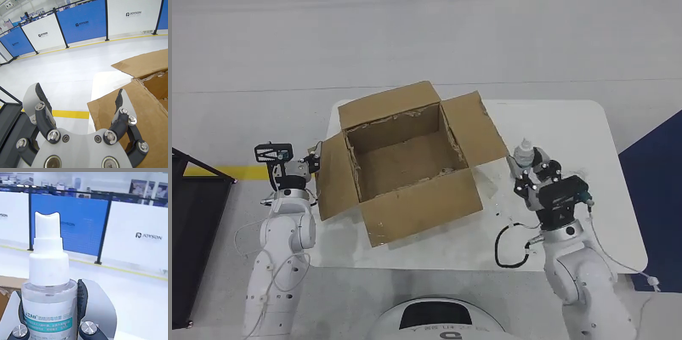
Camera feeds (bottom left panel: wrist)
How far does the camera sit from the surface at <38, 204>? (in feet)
~10.2 ft
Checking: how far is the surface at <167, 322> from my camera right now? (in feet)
~5.6 ft
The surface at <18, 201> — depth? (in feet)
~10.4 ft
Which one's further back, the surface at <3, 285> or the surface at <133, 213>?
the surface at <133, 213>
